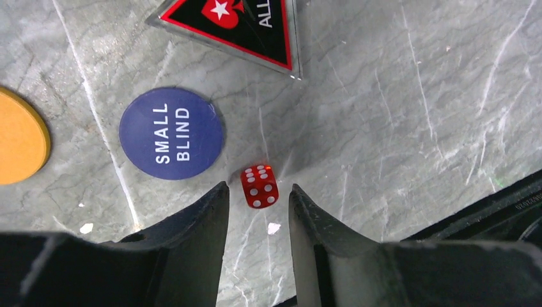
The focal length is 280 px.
[request] Teleop here, how wide is the small red die so I can set the jaws, in inches?
[reply] about 0.7 inches
[request] For my lab report, what is the width of the blue SMALL BLIND button, in inches?
[reply] about 1.9 inches
[request] How far off is the orange disc from whoever took this picture, in inches?
[reply] about 4.7 inches
